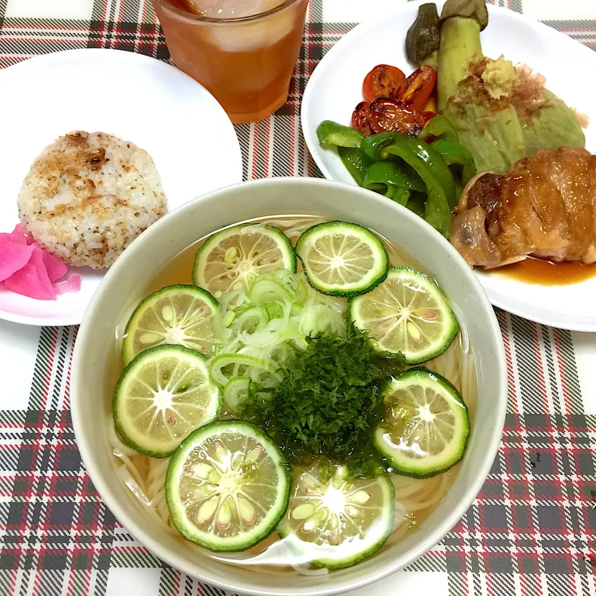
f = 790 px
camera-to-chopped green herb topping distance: 30 cm
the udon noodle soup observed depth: 31 cm
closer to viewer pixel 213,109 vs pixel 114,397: Pixel 114,397
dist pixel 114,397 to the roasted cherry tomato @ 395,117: 22 cm
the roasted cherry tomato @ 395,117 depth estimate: 42 cm
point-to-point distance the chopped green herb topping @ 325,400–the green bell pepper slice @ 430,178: 15 cm
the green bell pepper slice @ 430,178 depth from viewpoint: 39 cm
